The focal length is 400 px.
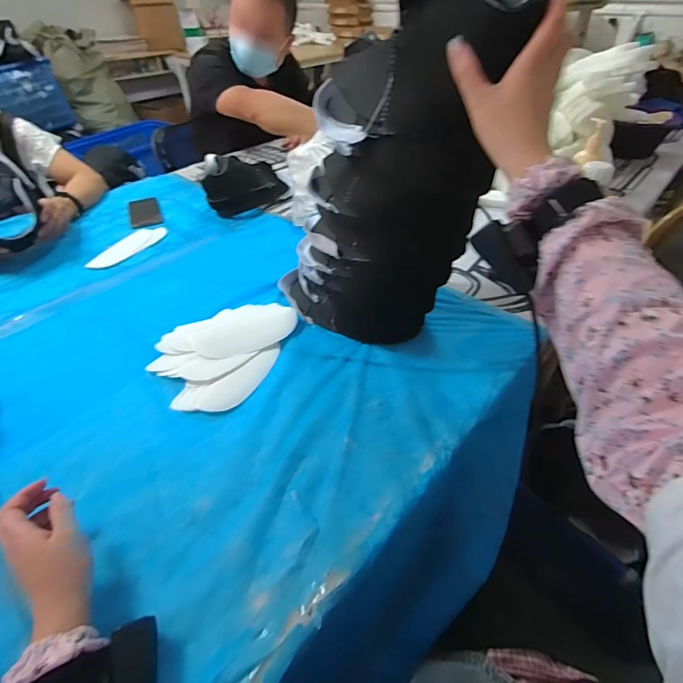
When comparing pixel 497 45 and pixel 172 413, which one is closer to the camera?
pixel 497 45

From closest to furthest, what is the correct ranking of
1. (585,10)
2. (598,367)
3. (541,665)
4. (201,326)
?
(598,367)
(541,665)
(201,326)
(585,10)

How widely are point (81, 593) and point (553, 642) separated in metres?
0.86

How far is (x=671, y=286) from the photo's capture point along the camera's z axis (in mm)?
281

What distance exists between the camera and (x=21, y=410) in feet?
1.86

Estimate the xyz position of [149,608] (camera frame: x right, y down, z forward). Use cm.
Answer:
(-18.5, 25.8, 38.5)

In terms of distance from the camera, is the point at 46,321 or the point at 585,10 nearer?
the point at 46,321

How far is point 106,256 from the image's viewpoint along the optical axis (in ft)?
2.91

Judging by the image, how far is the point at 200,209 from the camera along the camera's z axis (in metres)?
1.06

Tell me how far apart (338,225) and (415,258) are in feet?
0.42

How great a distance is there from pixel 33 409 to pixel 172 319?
0.24 meters

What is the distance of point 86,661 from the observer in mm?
324

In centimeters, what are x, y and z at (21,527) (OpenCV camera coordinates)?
(-30.0, 17.4, 37.2)

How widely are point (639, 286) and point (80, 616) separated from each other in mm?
521

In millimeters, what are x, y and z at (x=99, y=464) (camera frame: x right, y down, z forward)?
(-311, 158, 510)

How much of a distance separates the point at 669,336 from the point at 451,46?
0.994ft

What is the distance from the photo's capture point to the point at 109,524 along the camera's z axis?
449mm

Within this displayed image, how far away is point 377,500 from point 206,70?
4.501 feet

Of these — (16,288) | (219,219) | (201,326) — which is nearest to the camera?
(201,326)

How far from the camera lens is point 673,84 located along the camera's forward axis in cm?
167.3

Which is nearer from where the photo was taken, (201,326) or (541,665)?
(541,665)

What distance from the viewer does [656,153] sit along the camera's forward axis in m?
1.26

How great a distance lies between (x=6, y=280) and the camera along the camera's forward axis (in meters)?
0.85
